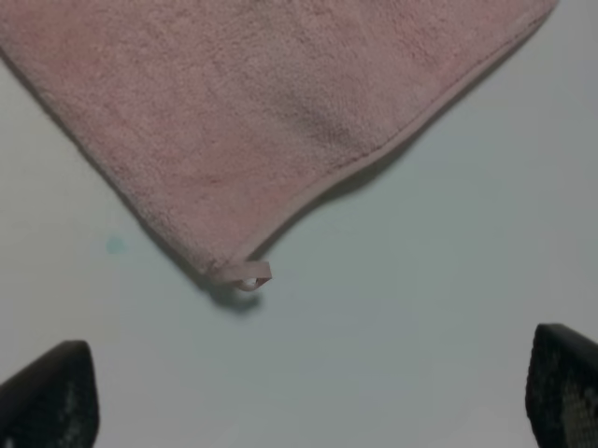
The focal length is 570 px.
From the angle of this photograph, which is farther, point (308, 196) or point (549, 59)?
point (549, 59)

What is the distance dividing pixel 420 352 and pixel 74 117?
0.220 metres

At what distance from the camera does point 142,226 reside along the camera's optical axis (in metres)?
0.274

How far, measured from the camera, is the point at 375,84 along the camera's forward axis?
0.298 m

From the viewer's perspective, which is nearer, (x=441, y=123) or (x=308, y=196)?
(x=308, y=196)

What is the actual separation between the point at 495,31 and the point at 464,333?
18.0 centimetres

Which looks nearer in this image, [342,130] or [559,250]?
[342,130]

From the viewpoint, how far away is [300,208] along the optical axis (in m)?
0.286

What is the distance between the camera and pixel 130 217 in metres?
0.272

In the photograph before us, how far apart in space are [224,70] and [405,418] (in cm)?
21.2

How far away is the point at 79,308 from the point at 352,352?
141 millimetres

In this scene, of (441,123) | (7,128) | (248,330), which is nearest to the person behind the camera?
(7,128)

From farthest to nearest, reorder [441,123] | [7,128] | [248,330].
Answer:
[441,123]
[248,330]
[7,128]

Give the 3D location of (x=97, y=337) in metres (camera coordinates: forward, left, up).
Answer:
(0.264, 0.093, -0.052)

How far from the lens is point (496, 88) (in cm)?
34.7

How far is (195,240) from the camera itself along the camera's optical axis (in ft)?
0.859

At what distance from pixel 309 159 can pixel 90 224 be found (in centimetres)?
11.0

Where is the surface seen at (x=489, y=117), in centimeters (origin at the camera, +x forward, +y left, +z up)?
(34.5, -11.3, 6.5)

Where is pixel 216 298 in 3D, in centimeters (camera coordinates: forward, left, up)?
(28.4, 4.2, -3.7)

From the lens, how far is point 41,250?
0.845 ft

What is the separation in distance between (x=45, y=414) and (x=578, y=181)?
363 millimetres

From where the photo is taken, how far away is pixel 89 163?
0.267 m

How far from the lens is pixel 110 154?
26.2 cm
